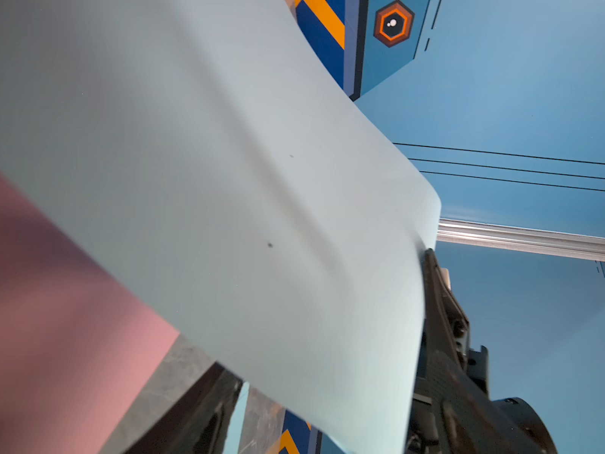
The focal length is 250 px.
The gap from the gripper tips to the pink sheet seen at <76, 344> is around 3.4 inches.
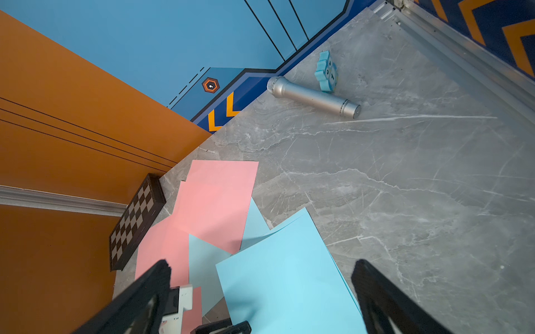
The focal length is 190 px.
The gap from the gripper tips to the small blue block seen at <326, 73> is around 14.3 inches.
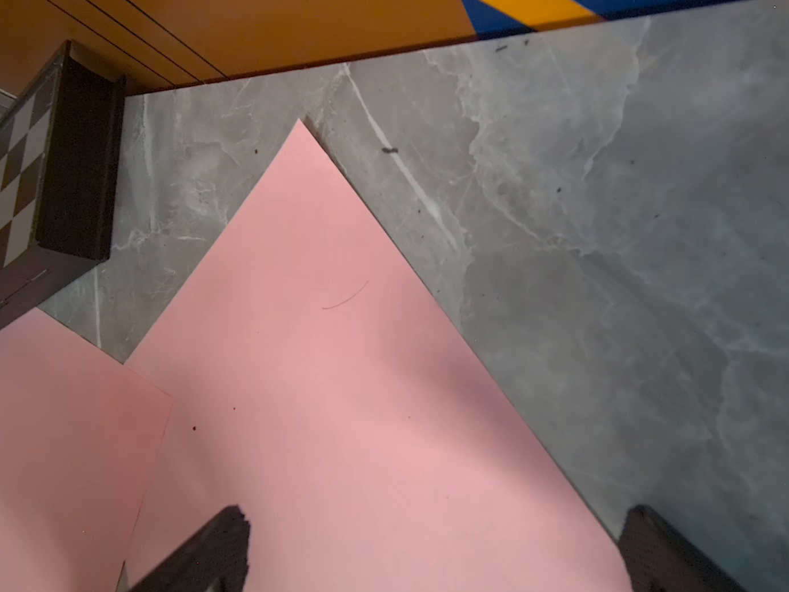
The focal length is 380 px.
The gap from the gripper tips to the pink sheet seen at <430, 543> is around 1.6 inches.
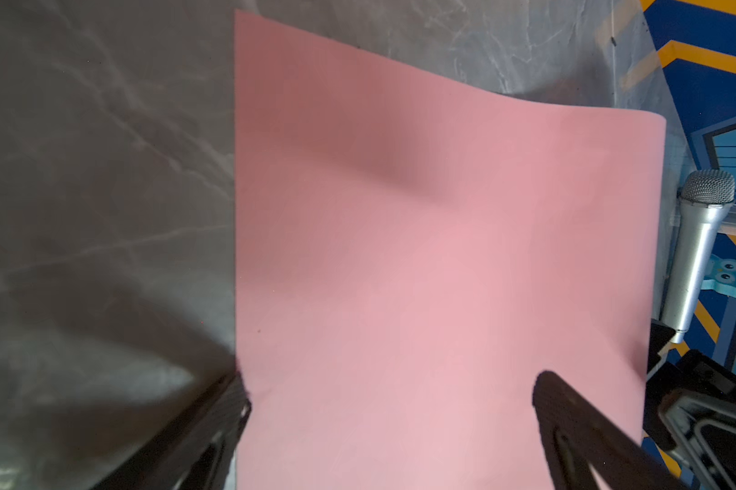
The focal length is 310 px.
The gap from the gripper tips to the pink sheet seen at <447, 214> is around 2.8 inches.
